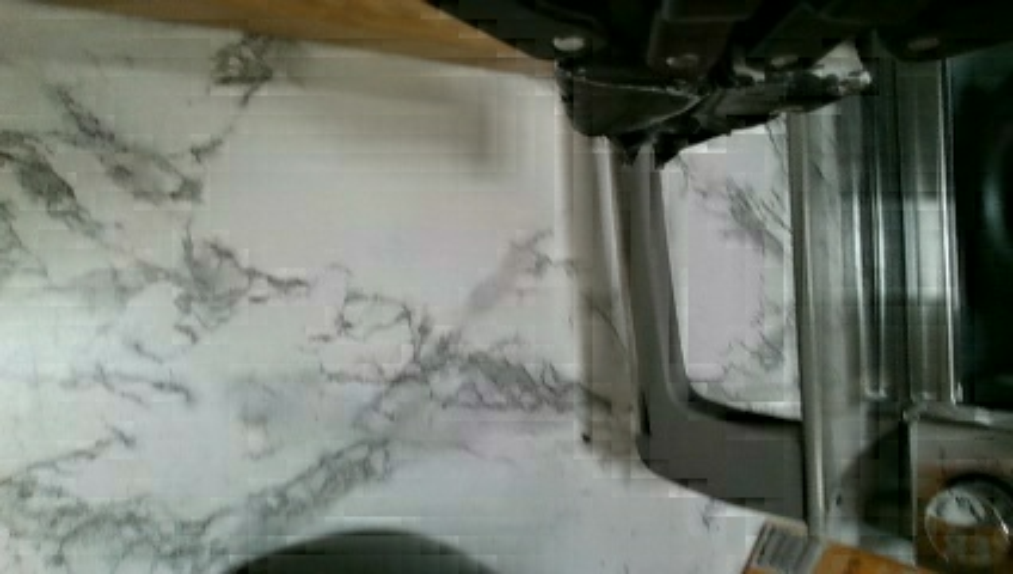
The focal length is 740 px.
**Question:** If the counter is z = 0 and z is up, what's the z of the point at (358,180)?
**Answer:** Approx. 0.0 centimetres.

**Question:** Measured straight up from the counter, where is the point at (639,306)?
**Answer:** Approx. 3.3 centimetres.

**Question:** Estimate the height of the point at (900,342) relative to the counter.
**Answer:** Approx. 3.0 centimetres.

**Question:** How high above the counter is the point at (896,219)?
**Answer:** Approx. 3.0 centimetres.

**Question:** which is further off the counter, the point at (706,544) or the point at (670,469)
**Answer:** The point at (670,469).

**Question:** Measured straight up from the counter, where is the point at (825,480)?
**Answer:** Approx. 8.4 centimetres.

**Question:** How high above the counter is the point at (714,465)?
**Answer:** Approx. 5.5 centimetres.

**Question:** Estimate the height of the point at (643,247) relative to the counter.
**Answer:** Approx. 3.5 centimetres.

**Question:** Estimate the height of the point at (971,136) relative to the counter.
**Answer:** Approx. 4.4 centimetres.

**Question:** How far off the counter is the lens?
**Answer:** Approx. 20.8 centimetres.

